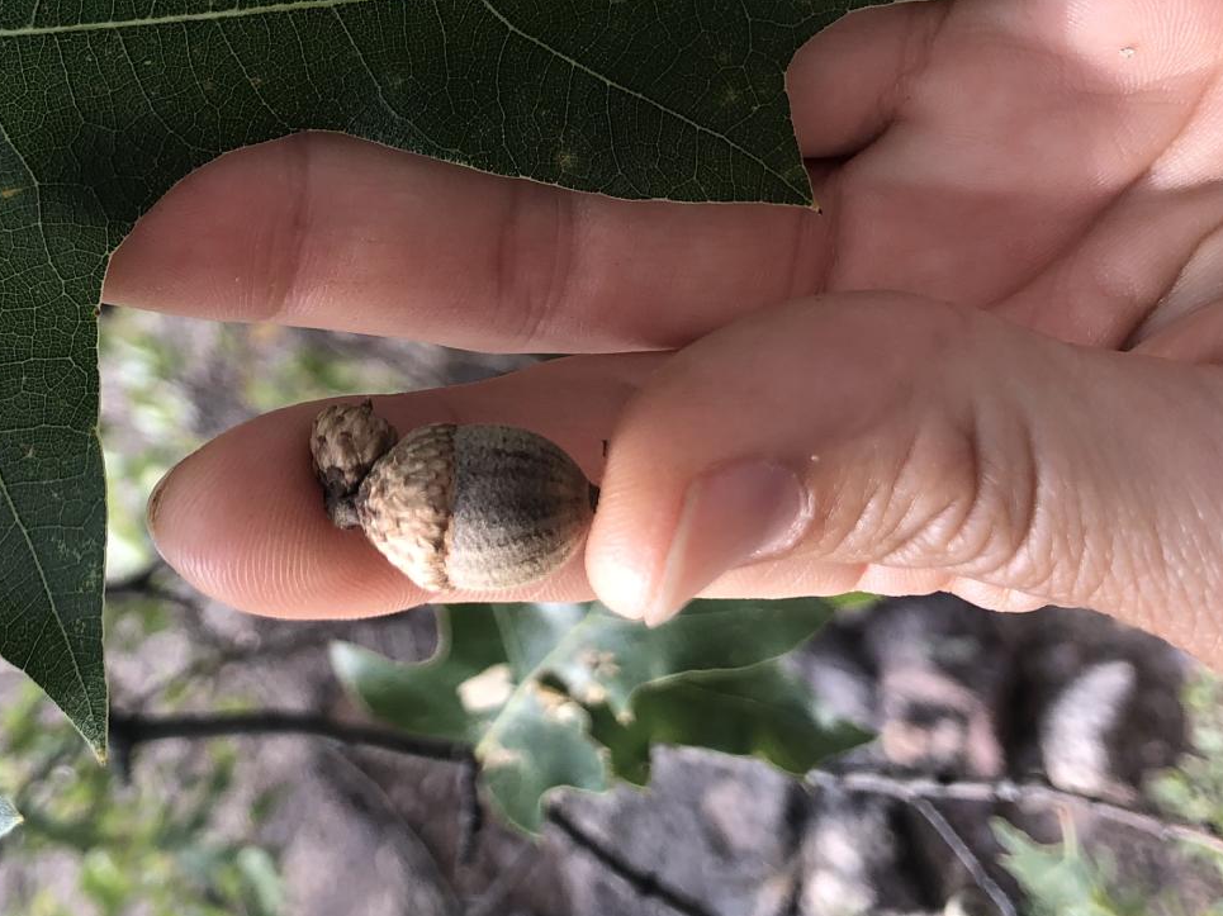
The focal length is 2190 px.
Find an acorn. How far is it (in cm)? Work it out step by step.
Pixel: (453, 498)
Edge pixels: (307, 451), (583, 537)
Size in the image = sqrt((583 - 307)^2 + (537 - 451)^2) = 289 px
Actual size ≈ 2.2 cm
Distance = focal length * actual size / size in the image = 2190 * 2.2 / 289 = 16.7 cm
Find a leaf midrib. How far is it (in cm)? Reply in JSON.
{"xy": [240, 10], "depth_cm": 15.5}
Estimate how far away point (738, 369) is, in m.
0.145
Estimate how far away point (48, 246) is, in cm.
15.4
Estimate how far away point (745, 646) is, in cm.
21.8
